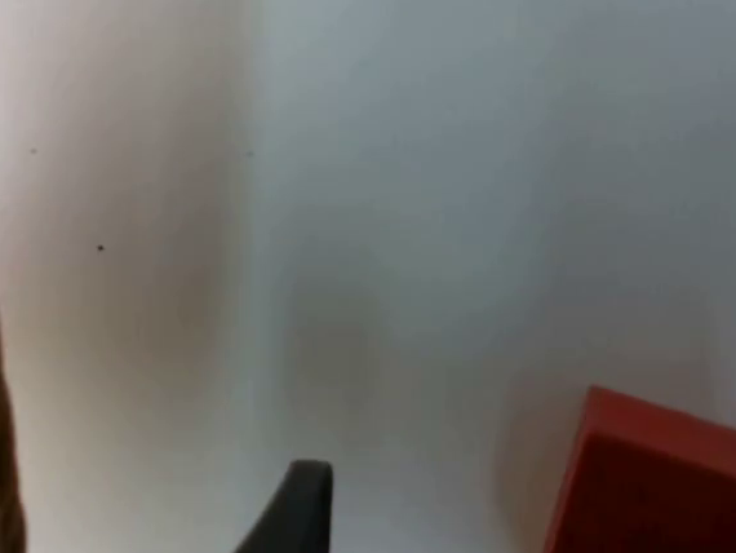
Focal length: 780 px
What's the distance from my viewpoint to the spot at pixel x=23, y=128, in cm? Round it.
It's roughly 23cm from the lens.
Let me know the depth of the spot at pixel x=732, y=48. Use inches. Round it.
About 7in.
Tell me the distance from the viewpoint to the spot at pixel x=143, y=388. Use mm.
Estimated at 219mm.
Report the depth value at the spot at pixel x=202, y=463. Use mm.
213mm, roughly.
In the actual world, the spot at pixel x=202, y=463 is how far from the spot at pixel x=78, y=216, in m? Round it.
roughly 0.08m
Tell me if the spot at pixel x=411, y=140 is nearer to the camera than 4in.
no
